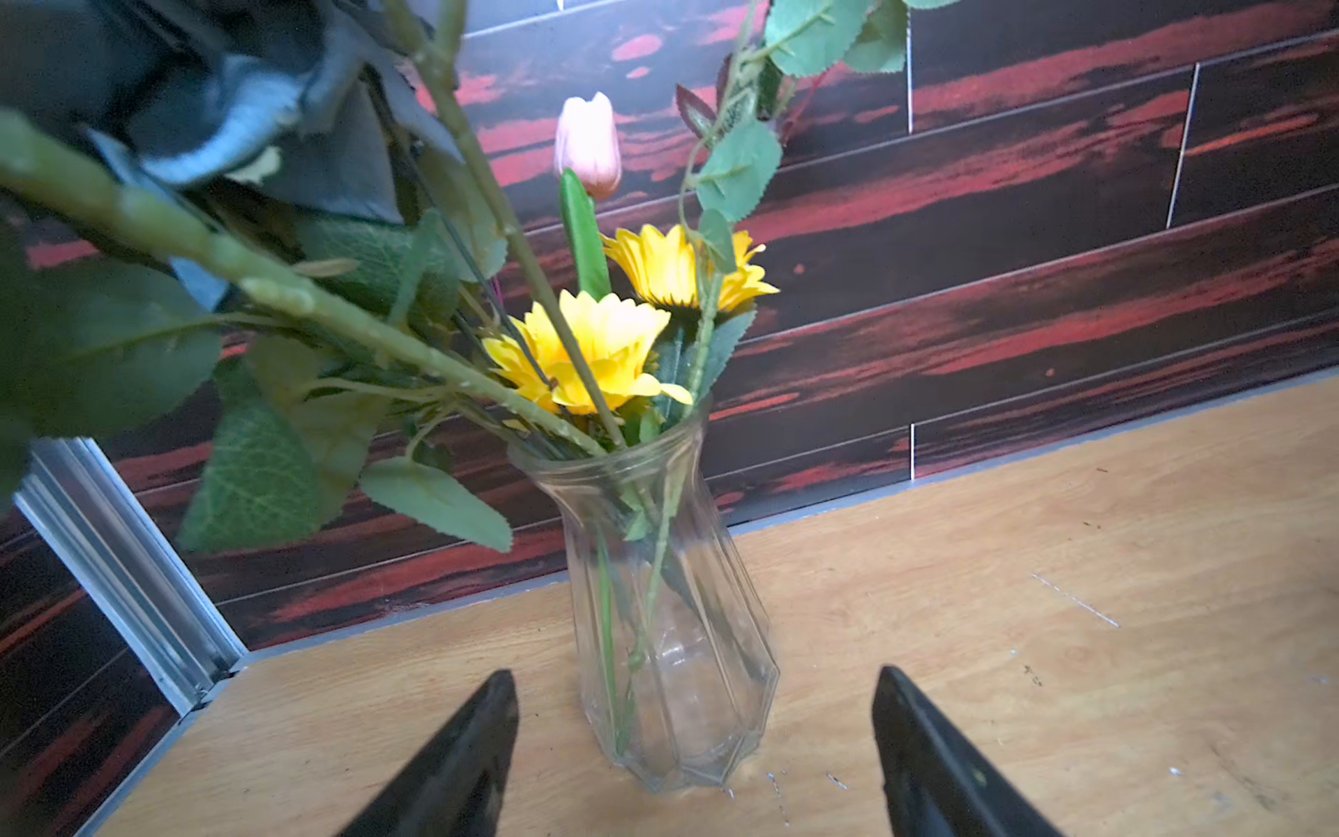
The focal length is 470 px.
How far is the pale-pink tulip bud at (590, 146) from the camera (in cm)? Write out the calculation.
Physical size ~ 3.1 cm
Opposite edges: (555, 150), (618, 144)
Apparent size = sqrt((618 - 555)**2 + (150 - 144)**2) = 63 px
Depth = focal length * physical size / apparent size = 470 * 3.1 / 63 = 23.1 cm
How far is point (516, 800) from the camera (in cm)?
25.2
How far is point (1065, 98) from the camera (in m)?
0.346
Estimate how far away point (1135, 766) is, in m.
0.207
